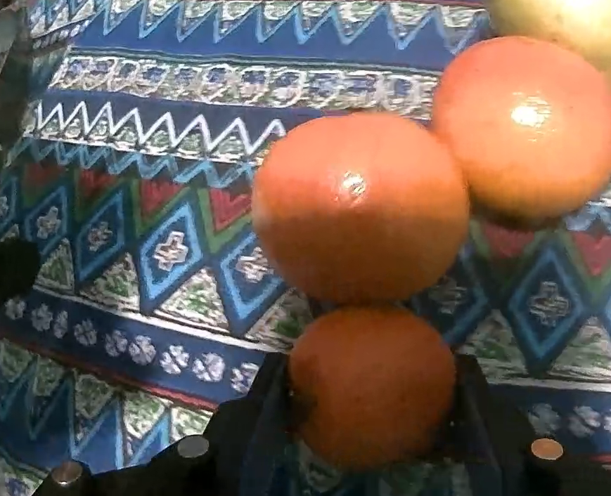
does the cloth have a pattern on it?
yes, it's covered in a bold geometric pattern.
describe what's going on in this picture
a dark gripper is reaching in from the bottom, with its fingers around one of three round orange fruits. they sit on a blue cloth with zigzags and diamonds, and part of a yellowish fruit shows in the top right corner. some dark or shiny things are cut off at the left edge.
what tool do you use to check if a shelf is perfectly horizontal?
a spirit level
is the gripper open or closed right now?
it's partly open, with its fingers on either side of a round orange fruit.
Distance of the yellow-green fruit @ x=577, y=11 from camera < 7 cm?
No
